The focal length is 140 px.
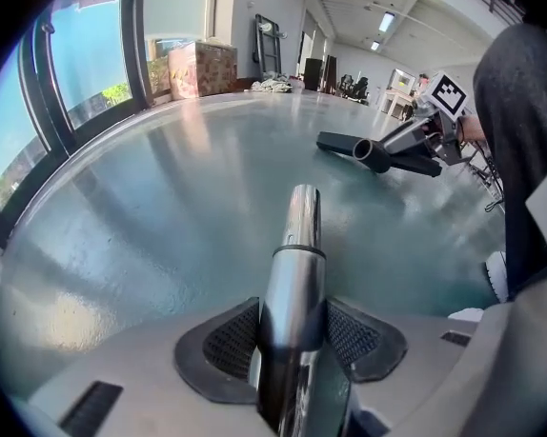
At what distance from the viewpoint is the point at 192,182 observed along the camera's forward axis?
0.219 m

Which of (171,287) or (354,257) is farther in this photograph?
(354,257)

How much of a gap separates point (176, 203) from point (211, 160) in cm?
11.5

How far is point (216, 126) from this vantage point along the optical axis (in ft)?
1.304

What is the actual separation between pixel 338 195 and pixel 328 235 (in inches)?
3.19

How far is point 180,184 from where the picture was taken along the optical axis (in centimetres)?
21.7

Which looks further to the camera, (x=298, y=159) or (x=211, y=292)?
(x=298, y=159)

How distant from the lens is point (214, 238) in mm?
157

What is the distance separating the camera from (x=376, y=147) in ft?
0.647

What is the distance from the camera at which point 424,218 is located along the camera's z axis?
18.7 centimetres

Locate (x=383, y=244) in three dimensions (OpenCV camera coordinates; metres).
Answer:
(0.143, 0.032, 0.154)

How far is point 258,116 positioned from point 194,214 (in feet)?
1.563

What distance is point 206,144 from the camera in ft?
1.020

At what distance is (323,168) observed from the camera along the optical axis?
0.257 metres

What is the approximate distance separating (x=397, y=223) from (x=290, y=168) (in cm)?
20.2

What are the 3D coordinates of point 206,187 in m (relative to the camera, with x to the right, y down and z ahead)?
(-0.102, -0.048, 0.212)

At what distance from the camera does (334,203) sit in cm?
19.7

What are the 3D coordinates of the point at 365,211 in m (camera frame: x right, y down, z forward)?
(0.136, -0.012, 0.189)

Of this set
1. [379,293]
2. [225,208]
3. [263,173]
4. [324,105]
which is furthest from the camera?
[324,105]

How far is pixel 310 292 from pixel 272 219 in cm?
10.8

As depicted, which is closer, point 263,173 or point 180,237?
point 180,237

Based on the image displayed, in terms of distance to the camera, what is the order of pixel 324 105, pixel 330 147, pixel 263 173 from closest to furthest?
pixel 263 173
pixel 330 147
pixel 324 105

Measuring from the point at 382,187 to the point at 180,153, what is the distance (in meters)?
0.429
